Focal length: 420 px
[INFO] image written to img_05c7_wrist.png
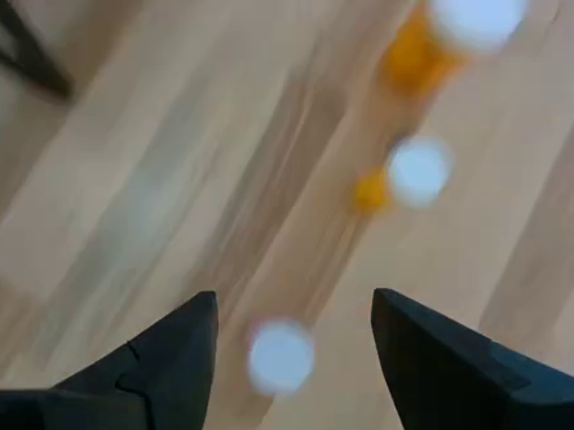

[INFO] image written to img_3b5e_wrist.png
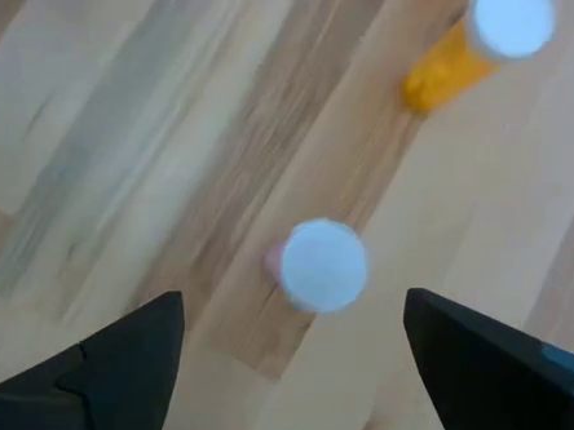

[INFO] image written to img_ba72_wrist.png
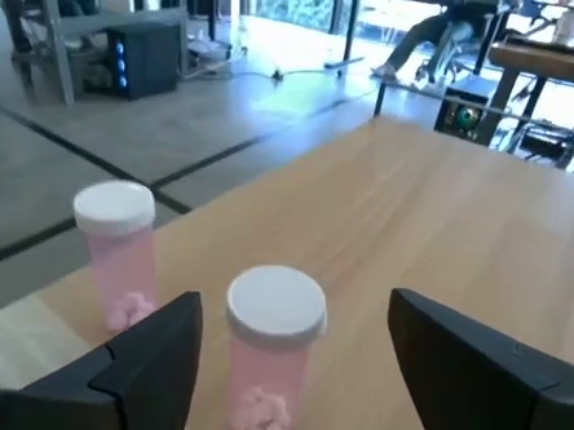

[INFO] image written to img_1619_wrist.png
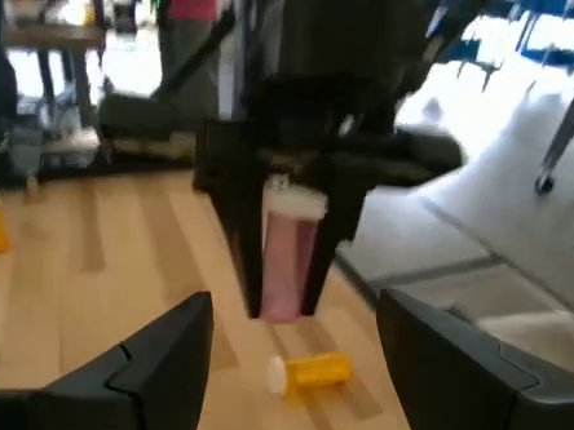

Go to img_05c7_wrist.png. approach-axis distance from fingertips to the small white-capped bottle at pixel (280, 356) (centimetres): 5
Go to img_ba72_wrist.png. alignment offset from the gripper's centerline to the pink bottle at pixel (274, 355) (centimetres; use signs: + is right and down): [-1, 1]
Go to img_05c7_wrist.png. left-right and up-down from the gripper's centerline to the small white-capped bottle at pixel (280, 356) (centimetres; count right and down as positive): [0, 5]
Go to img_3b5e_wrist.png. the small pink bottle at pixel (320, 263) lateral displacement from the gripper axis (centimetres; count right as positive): 1
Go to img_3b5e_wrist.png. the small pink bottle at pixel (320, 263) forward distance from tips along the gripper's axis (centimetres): 2
